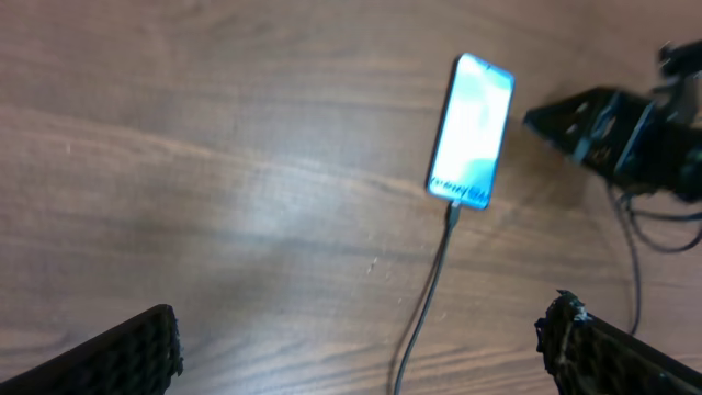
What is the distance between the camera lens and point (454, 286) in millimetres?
376

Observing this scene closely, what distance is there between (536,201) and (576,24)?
23.8 cm

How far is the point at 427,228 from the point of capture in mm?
368

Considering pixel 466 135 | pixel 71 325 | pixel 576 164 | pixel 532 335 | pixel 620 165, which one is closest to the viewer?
pixel 71 325

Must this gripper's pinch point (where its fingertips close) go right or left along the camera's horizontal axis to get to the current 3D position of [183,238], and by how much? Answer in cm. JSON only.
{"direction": "left", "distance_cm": 13.9}

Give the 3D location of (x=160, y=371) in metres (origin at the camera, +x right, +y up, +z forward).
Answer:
(-0.048, -0.043, 0.088)

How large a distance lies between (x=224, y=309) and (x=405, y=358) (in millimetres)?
179

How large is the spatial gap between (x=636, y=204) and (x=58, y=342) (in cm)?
64.2

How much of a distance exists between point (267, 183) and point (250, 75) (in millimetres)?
99

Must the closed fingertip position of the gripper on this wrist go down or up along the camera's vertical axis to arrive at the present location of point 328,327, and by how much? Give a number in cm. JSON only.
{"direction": "down", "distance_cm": 8.7}

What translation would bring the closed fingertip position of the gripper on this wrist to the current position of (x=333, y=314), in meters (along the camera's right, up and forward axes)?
(-0.016, -0.075, 0.238)

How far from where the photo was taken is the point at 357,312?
0.341 metres

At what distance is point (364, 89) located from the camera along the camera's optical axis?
35.3 cm

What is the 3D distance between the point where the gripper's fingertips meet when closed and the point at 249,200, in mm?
238

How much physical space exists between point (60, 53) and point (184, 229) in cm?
16.6

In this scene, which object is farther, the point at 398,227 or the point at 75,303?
the point at 398,227

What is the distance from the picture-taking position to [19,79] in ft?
0.871

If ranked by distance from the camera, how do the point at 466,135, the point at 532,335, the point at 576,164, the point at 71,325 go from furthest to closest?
1. the point at 576,164
2. the point at 532,335
3. the point at 466,135
4. the point at 71,325

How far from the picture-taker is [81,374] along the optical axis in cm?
6.5

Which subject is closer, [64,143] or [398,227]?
[64,143]

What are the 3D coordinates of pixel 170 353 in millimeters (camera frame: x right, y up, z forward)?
(-47, -41, 92)

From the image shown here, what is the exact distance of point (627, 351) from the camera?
2.60 inches

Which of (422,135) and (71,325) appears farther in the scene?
(422,135)

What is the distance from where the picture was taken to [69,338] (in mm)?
268

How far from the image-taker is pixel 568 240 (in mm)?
428

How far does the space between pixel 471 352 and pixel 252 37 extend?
0.383 metres

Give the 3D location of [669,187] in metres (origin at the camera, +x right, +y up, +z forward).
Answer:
(0.272, 0.010, 0.302)
